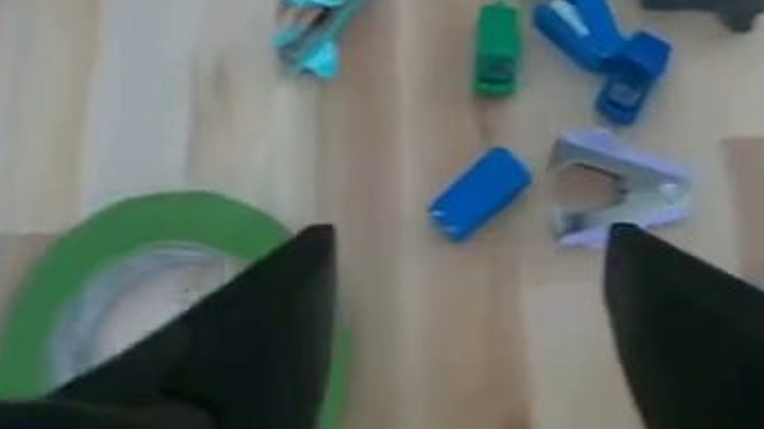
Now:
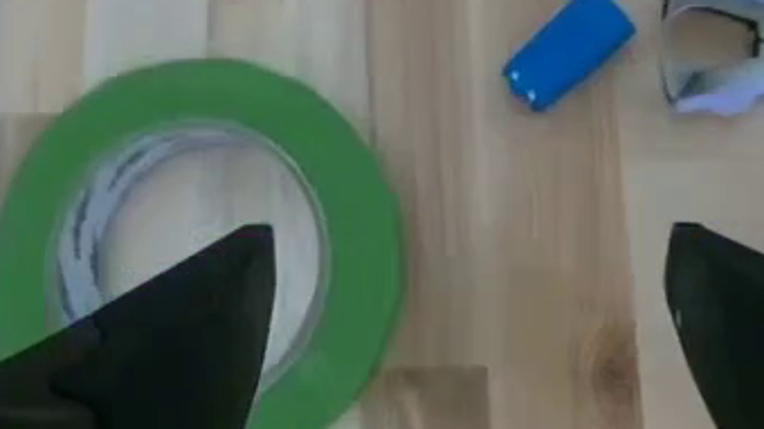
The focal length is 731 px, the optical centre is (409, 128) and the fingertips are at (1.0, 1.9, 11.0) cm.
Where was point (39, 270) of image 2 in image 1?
[35, 370]
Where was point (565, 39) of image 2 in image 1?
[477, 185]
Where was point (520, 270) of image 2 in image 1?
[439, 373]
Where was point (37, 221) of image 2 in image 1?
[33, 329]
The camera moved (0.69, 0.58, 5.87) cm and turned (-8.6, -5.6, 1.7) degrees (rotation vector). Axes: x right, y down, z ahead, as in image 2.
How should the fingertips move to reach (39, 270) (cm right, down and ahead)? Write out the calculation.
Same point in image 1: (35, 370)
Lens distortion: small
Corrected for the turn = (35, 370) rotated by (8.6, 5.6, -1.7) degrees = (138, 255)
Parallax in x = 138 - 39 = 99 px
Pixels from centre = 138 - 409 = -271 px
Depth = (focal length * move right - pixels from centre * move ahead) / parallax = (731 * 0.69 - (-271) * 5.87) / 99 = (504.39 - (-1590.77)) / 99 = 2095.16 / 99 = 21.2 cm
Right of the camera = (x - centre x) * depth / focal length = (39 - 409) * 21.2 / 731 = -10.7 cm
Down from the camera = (y - centre y) * depth / focal length = (270 - 128) * 21.2 / 731 = 4.1 cm
Offset = (right, down, depth) - fingertips = (-10.7, 4.1, 21.2) - (1.0, 1.9, 11.0) = (-11.7, 2.2, 10.2) cm
Between the fingers? no
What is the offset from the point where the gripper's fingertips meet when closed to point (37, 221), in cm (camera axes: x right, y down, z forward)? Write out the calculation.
Same point in image 1: (33, 329)
Lens distortion: small
Corrected for the turn = (33, 329) rotated by (8.6, 5.6, -1.7) degrees = (133, 218)
Parallax in x = 133 - 37 = 96 px
Pixels from centre = 133 - 409 = -276 px
Depth = (focal length * move right - pixels from centre * move ahead) / parallax = (731 * 0.69 - (-276) * 5.87) / 96 = (504.39 - (-1620.12)) / 96 = 2124.51 / 96 = 22.1 cm
Right of the camera = (x - centre x) * depth / focal length = (37 - 409) * 22.1 / 731 = -11.2 cm
Down from the camera = (y - centre y) * depth / focal length = (221 - 128) * 22.1 / 731 = 2.8 cm
Offset = (right, down, depth) - fingertips = (-11.2, 2.8, 22.1) - (1.0, 1.9, 11.0) = (-12.2, 0.9, 11.1) cm
Between the fingers? no
